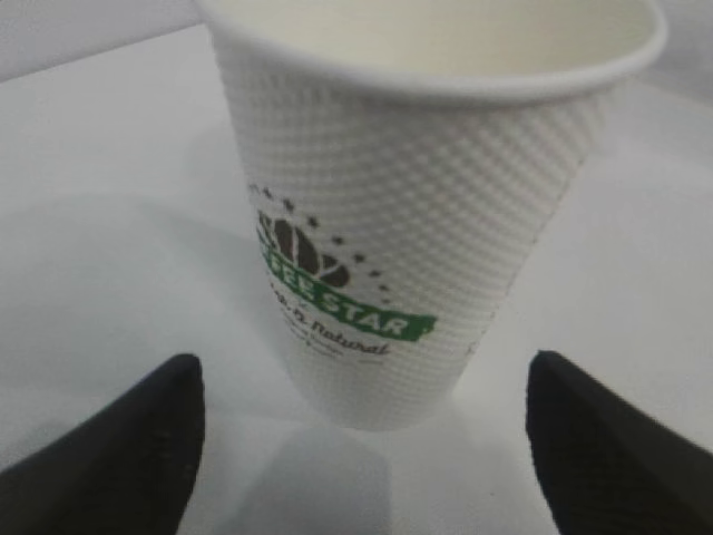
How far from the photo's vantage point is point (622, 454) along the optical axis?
77 mm

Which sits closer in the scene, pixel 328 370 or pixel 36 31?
pixel 328 370

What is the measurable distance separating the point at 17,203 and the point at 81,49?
145 millimetres

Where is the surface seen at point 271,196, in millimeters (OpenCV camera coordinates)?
(-17, -11, 107)

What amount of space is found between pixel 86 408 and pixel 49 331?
3.4 centimetres

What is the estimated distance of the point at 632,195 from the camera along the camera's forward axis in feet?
0.913

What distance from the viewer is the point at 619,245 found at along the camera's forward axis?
25.0 centimetres

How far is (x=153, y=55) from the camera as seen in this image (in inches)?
13.01

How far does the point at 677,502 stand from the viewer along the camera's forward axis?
2.61 inches

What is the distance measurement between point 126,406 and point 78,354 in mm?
107

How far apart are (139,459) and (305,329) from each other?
0.194 ft

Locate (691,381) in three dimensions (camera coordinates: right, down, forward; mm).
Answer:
(120, 47, 200)

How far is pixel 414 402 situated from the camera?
16.3cm

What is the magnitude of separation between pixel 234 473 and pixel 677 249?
214mm

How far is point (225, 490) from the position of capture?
6.15 inches

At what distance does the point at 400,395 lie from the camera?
155 mm

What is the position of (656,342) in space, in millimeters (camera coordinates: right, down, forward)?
(114, 35, 211)

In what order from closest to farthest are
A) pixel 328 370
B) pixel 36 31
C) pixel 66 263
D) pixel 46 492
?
1. pixel 46 492
2. pixel 328 370
3. pixel 66 263
4. pixel 36 31

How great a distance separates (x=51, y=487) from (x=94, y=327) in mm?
132

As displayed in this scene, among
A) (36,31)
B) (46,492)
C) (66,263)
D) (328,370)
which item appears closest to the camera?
(46,492)

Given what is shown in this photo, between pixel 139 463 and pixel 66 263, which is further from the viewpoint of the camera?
pixel 66 263

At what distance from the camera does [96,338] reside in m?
0.185

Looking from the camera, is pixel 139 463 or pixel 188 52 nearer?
pixel 139 463
